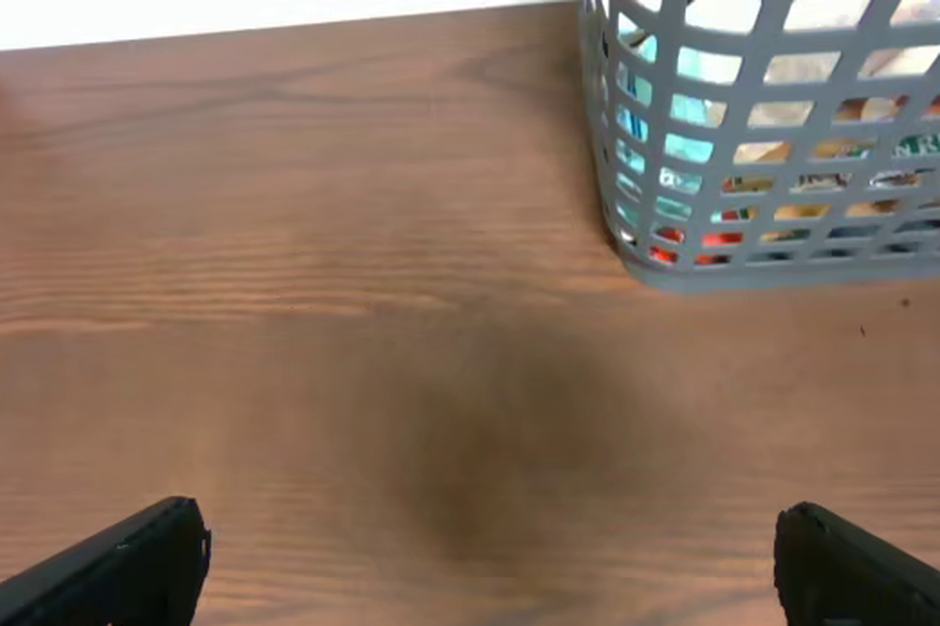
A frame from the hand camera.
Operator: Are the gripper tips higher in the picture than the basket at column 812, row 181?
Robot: No.
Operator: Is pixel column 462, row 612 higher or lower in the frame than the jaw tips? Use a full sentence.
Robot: In the frame, pixel column 462, row 612 appears lower than the jaw tips.
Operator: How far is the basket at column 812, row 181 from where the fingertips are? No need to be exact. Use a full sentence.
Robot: From the fingertips, the distance to the basket comes to 28 cm.
